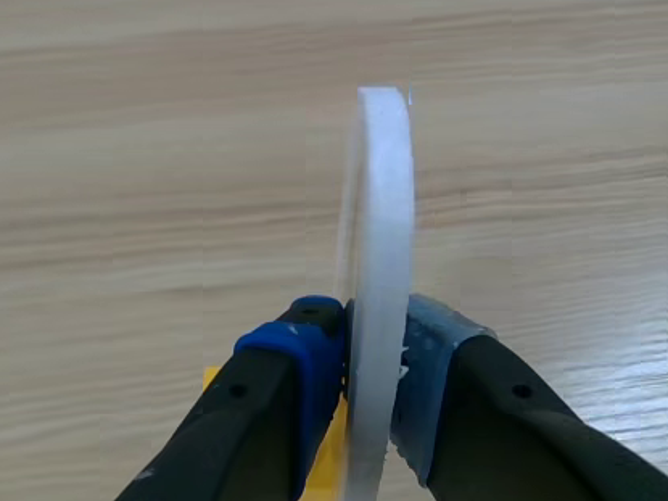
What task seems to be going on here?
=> Gripping a thin white object
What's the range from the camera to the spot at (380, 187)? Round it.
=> The spot at (380, 187) lies at roughly 9cm from the camera.
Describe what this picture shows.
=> Two black gripper fingers with blue and grey-blue tips hold a thin white object above a light wood-grain surface, with something yellow partly visible below.
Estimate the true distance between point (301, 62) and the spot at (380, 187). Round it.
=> A straight line from point (301, 62) to the spot at (380, 187) would be 26cm long.
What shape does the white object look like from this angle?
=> It looks like a long, narrow strip with a slight curve.
